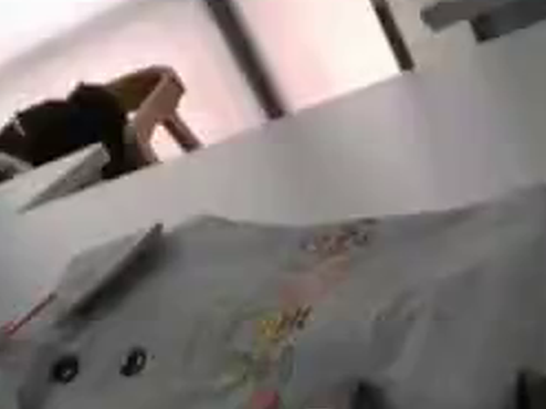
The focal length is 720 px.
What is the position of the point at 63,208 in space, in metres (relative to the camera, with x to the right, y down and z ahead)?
(-0.197, 0.006, 0.755)

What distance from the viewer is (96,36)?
7.208 ft

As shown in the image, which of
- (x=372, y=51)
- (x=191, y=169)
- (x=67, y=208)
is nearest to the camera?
(x=191, y=169)

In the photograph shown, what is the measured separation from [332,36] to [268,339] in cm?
164.0

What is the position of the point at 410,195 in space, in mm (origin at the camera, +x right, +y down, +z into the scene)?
(73, -5, 376)

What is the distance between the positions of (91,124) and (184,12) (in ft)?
1.261

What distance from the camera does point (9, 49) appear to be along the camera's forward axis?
7.713 ft

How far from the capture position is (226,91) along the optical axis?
2.107m

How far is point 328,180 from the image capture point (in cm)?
45.9

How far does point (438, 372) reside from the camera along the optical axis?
0.701ft

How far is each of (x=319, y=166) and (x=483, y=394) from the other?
0.307 m

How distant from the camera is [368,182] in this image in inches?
16.65

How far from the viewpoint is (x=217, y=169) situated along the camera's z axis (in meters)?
0.612

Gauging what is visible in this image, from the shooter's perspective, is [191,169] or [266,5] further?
[266,5]

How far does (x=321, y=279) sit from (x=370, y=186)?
0.110 m

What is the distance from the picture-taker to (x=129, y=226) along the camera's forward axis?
586 millimetres

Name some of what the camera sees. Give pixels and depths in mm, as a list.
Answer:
- shirt [266,301]: 328 mm
